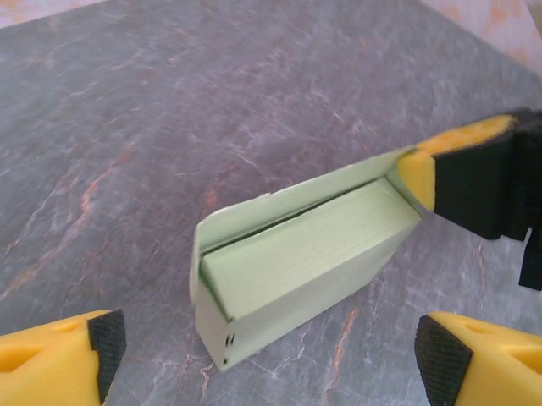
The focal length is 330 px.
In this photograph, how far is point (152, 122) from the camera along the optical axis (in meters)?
0.363

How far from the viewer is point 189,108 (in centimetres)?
38.2

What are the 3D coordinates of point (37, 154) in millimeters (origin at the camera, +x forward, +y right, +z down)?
(322, -223, -48)

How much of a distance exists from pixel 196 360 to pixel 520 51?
0.711m

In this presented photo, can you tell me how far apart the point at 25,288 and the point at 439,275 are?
364 millimetres

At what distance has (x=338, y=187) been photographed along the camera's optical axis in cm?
20.9

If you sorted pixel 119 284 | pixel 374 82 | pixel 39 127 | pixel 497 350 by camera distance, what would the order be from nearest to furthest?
pixel 497 350, pixel 119 284, pixel 39 127, pixel 374 82

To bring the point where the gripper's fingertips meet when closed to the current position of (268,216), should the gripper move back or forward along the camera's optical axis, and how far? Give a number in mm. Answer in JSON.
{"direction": "forward", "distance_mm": 94}

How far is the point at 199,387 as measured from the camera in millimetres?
245

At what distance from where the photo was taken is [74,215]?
0.973 feet

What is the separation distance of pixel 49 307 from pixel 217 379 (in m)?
0.141

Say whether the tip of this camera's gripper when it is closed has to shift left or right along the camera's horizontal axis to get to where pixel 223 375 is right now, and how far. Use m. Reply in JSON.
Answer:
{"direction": "left", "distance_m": 0.034}

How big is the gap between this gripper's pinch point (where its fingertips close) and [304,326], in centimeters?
20.0

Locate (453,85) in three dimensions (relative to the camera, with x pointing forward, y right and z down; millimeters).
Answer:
(485, 274, -174)

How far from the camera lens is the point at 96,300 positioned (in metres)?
0.264

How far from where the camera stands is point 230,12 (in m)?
0.491

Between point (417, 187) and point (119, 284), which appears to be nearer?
point (417, 187)

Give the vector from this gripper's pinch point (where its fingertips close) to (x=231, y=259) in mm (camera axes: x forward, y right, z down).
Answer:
(85, -20, -5)

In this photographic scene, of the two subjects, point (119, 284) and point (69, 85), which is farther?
point (69, 85)

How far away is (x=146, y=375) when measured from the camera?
0.243m

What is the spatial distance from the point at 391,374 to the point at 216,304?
18.2 cm

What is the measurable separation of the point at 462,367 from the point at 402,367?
0.772 feet

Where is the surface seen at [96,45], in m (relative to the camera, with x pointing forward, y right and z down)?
(0.411, -0.212, -0.198)

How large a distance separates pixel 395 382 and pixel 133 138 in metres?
0.335

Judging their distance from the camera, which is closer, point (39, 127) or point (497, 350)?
point (497, 350)

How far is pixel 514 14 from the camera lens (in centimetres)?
56.2

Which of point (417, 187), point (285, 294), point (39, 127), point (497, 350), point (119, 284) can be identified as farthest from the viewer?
point (39, 127)
